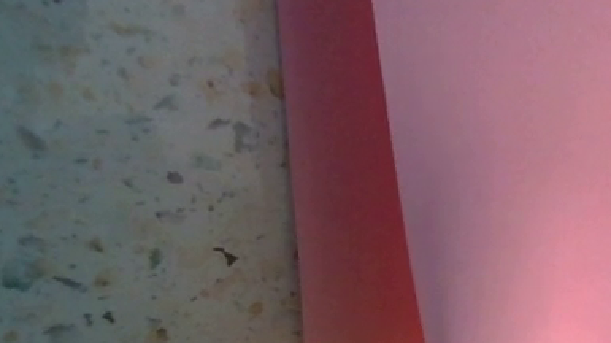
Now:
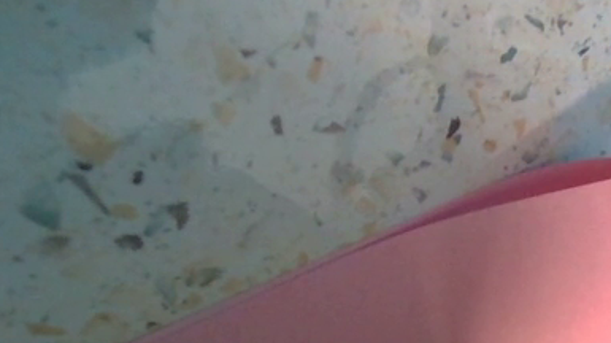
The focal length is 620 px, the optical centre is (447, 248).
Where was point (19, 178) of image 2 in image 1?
out of view
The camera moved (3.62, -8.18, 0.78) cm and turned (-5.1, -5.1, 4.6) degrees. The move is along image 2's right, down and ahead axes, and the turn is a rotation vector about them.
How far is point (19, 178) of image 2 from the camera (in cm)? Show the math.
Match in image 1: out of view, so can't triangulate
Depth by eye ~ 4.8 cm
